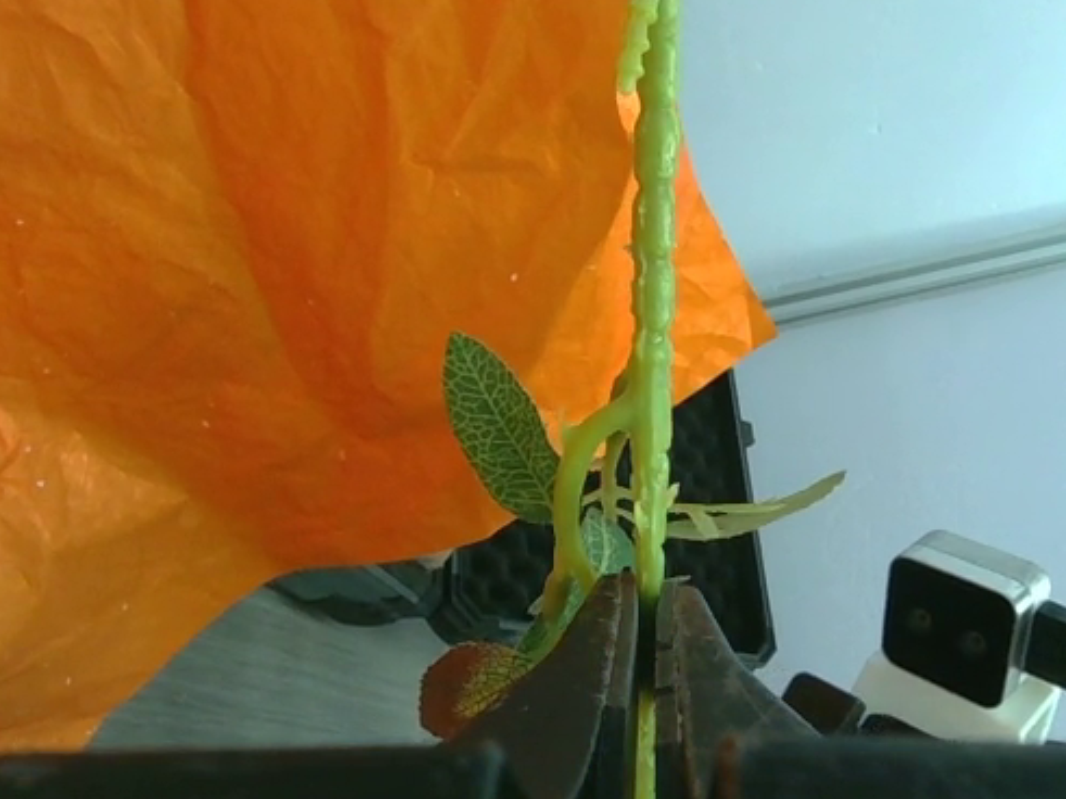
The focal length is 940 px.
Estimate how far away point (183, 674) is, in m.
0.342
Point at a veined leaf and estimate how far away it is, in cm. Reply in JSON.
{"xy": [493, 415], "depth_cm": 17.5}
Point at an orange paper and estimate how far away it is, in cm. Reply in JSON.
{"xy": [142, 198], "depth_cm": 20.2}
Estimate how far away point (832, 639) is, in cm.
79.9
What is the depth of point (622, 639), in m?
0.121
